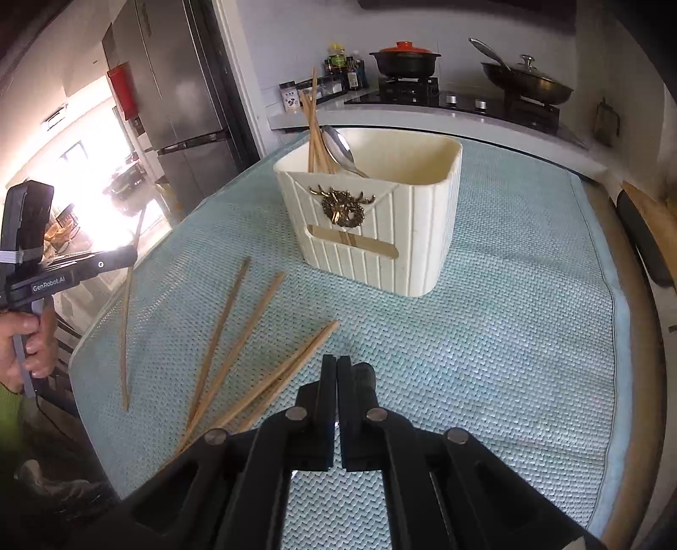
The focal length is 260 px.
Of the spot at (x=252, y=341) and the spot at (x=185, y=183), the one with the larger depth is the spot at (x=185, y=183).
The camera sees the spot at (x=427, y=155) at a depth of 0.24 metres.
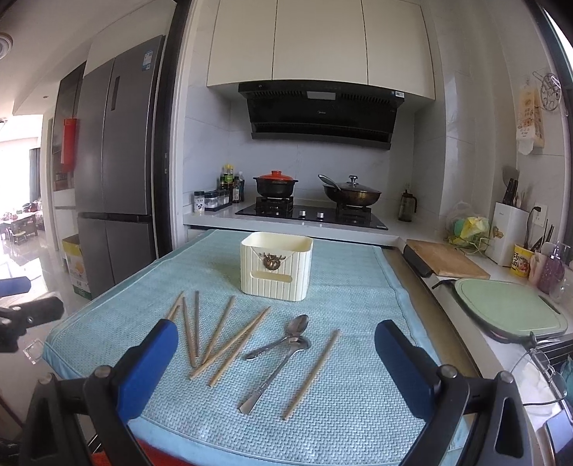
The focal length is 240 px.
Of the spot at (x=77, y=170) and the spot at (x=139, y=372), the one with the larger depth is the spot at (x=77, y=170).
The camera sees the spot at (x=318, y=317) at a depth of 0.49 metres.
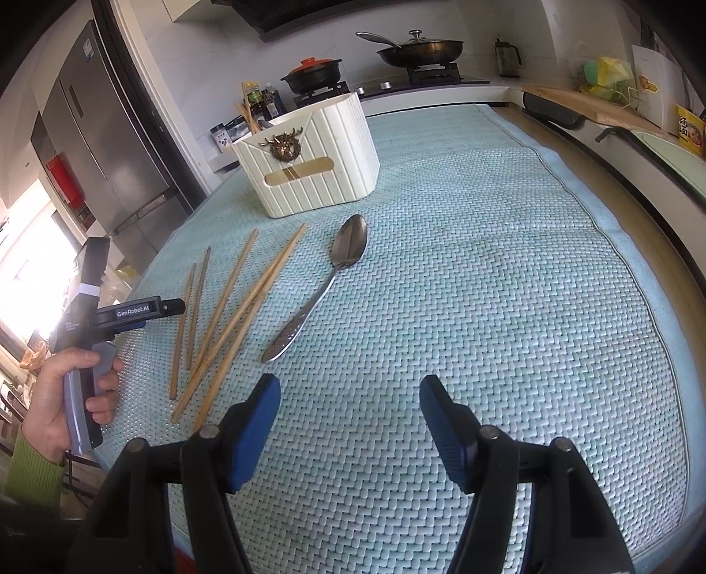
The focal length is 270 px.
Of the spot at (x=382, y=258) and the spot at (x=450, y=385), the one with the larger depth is the spot at (x=382, y=258).
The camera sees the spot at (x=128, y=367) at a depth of 0.26 metres.
